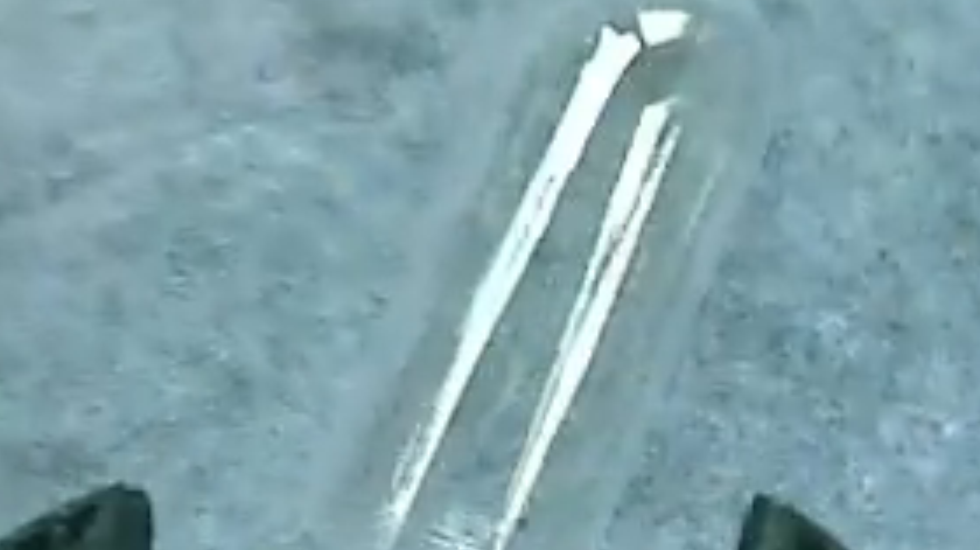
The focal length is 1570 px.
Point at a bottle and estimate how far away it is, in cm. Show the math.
Pixel: (484, 481)
Edges: (471, 188), (704, 283)
Apparent size = sqrt((704 - 471)**2 + (283 - 188)**2) = 252 px
Real size ~ 4.0 cm
Distance from the camera = focal length * real size / apparent size = 1570 * 4.0 / 252 = 24.9 cm
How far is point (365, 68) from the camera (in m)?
0.25
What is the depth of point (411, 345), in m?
0.25
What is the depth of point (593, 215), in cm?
24.9
